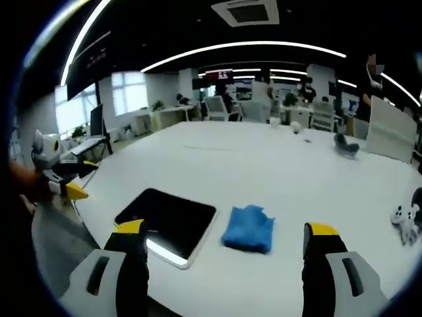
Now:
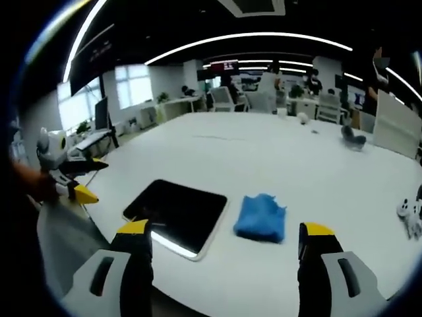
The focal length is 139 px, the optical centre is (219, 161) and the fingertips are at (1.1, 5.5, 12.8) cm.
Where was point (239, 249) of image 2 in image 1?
[226, 259]
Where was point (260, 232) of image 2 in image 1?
[248, 243]
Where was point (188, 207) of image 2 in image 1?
[177, 216]
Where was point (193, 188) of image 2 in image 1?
[183, 198]
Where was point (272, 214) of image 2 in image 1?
[261, 225]
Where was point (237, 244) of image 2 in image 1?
[224, 254]
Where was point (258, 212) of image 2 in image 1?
[247, 223]
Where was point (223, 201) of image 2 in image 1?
[212, 212]
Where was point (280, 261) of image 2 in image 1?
[268, 271]
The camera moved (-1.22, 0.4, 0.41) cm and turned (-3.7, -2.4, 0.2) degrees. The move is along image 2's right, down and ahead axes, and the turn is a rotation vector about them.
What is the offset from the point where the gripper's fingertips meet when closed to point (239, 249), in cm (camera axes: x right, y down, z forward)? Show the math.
In image 1: (226, 259)
Lens distortion: too large to triangulate
Estimated depth ≈ 20.1 cm
Right of the camera ≈ 3.4 cm
Down from the camera ≈ 14.9 cm
From the fingertips = (right, down, depth) − fingertips = (3.4, 14.9, 20.1) − (1.1, 5.5, 12.8) = (2.3, 9.4, 7.3) cm
Between the fingers? no
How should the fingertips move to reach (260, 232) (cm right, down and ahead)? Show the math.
In image 1: (248, 243)
Lens distortion: too large to triangulate
Estimated depth ≈ 20.1 cm
Right of the camera ≈ 6.8 cm
Down from the camera ≈ 11.8 cm
From the fingertips = (right, down, depth) − fingertips = (6.8, 11.8, 20.1) − (1.1, 5.5, 12.8) = (5.7, 6.3, 7.3) cm
Between the fingers? no
